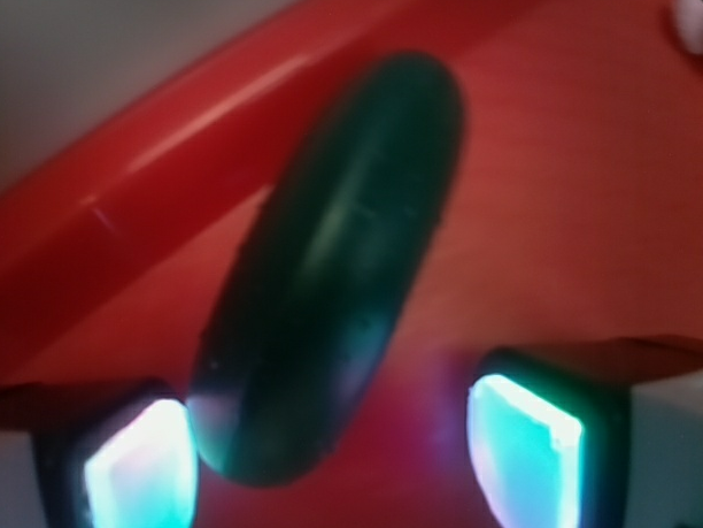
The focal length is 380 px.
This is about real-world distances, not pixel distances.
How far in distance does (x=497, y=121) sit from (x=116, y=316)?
98 mm

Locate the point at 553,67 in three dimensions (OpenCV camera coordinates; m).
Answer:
(0.052, -0.051, 0.096)

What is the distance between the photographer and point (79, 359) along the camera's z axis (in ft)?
0.244

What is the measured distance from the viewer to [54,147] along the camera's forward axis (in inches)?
2.79

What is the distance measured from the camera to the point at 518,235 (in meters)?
0.095

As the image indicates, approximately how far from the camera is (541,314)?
0.094 m

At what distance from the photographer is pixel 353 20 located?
0.080m

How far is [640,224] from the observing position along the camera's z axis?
0.100m

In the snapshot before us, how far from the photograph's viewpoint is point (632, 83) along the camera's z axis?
0.329ft

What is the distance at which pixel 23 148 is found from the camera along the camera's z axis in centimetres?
7.0

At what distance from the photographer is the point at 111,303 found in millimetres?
75

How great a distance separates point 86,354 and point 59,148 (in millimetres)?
43

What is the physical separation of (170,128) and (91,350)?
4.9cm

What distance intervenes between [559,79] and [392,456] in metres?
0.103

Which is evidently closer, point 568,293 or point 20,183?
point 20,183

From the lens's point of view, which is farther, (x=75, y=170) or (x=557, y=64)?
(x=557, y=64)

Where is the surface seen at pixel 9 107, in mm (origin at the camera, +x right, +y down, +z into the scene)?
(-71, -33, 69)

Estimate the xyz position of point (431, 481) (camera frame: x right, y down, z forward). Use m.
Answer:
(0.019, 0.052, 0.090)

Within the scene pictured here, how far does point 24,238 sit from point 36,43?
0.140 ft

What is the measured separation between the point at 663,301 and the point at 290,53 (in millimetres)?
116
